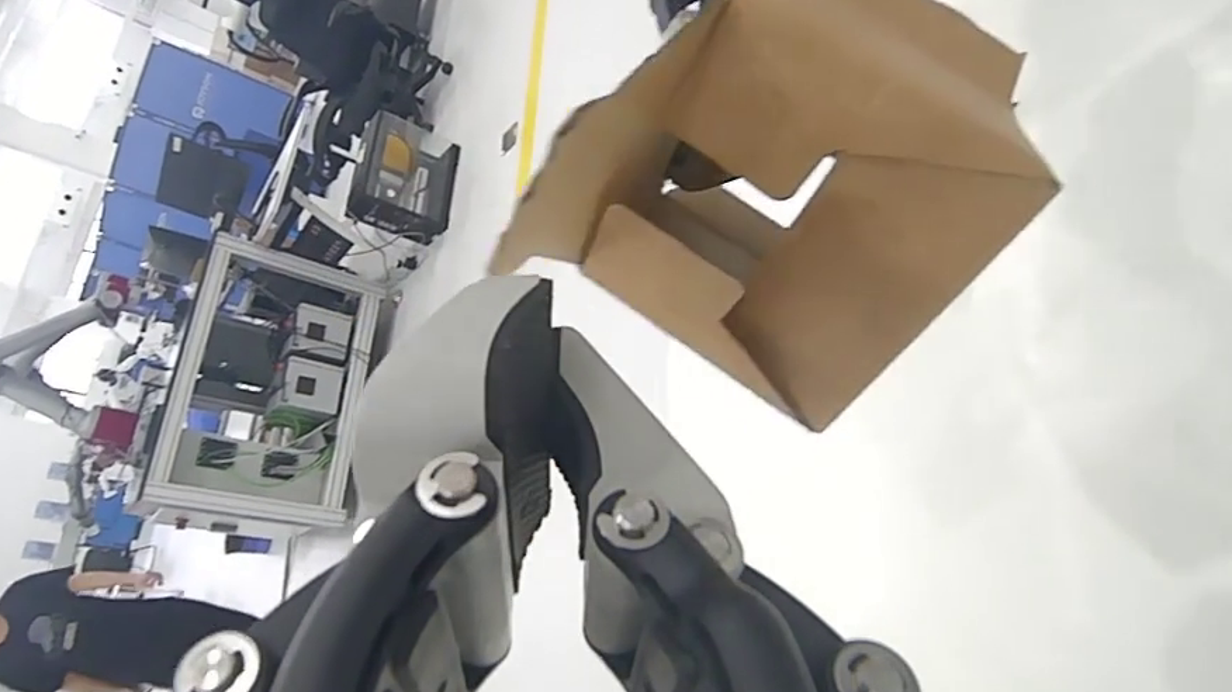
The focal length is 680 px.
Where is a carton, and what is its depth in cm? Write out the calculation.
Pixel: (860, 211)
Edge pixels: (650, 60), (925, 328)
Size in pixels = √((925 - 650)² + (328 - 60)²) = 384 px
Real size ≈ 9.3 cm
Distance = focal length × real size / size in pixels = 680 × 9.3 / 384 = 16.5 cm
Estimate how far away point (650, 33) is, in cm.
208.5
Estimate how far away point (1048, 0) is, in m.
0.411
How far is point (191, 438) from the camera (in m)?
2.834
